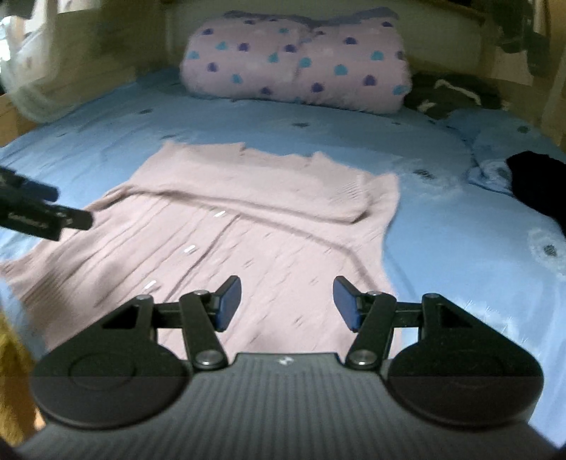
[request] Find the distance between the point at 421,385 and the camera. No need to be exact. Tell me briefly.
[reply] 4 cm, roughly.
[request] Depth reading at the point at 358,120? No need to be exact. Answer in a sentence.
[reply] The point at 358,120 sits about 79 cm away.
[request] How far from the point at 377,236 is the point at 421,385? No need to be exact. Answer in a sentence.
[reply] It's about 26 cm.
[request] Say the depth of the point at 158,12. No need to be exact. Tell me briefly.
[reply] Roughly 110 cm from the viewpoint.
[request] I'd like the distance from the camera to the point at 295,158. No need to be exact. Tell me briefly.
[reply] 49 cm from the camera.
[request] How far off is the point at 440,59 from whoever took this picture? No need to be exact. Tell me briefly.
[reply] About 104 cm.
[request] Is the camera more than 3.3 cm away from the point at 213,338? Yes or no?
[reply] yes
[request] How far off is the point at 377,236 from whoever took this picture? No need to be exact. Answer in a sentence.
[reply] It's roughly 29 cm from the lens.
